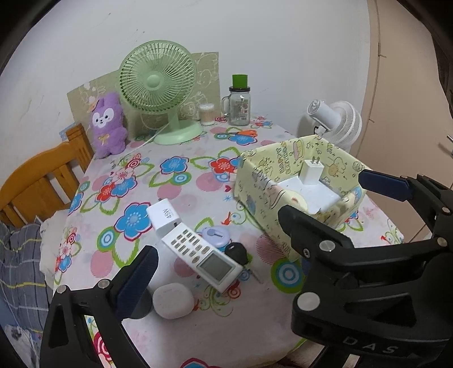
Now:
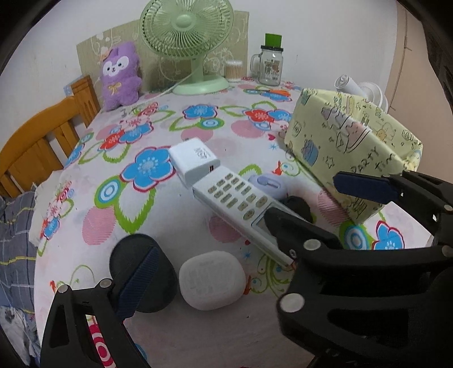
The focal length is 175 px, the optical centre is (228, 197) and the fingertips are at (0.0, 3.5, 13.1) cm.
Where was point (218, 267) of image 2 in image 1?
[174, 293]
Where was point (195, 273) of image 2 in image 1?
[161, 296]
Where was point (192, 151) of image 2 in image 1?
[161, 212]
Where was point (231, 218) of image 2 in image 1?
[184, 262]
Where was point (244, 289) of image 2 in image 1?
[193, 307]
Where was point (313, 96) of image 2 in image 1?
[246, 161]
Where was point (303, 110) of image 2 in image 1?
[241, 172]
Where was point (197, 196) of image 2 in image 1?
[165, 245]
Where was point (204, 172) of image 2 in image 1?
[169, 228]
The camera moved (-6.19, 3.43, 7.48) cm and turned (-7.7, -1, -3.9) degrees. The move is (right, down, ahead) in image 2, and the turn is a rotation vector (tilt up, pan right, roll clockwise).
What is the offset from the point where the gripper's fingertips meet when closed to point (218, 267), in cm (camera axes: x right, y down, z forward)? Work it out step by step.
Match in image 1: (174, 293)
Lens distortion: too large to triangulate
Estimated depth ≈ 12.5 cm
Right of the camera ≈ -0.8 cm
Down from the camera ≈ 5.3 cm
Offset = (right, down, depth) − fingertips = (-0.8, 5.3, 12.5) − (0.0, 3.5, 13.1) = (-0.8, 1.8, -0.6) cm
Between the fingers? maybe
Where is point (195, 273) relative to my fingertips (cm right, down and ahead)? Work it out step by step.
Match in image 1: (161, 296)
Lens distortion: too large to triangulate
Estimated depth ≈ 12.1 cm
Right of the camera ≈ -2.4 cm
Down from the camera ≈ 5.7 cm
Offset = (right, down, depth) − fingertips = (-2.4, 5.7, 12.1) − (0.0, 3.5, 13.1) = (-2.4, 2.2, -1.0) cm
Between the fingers? no
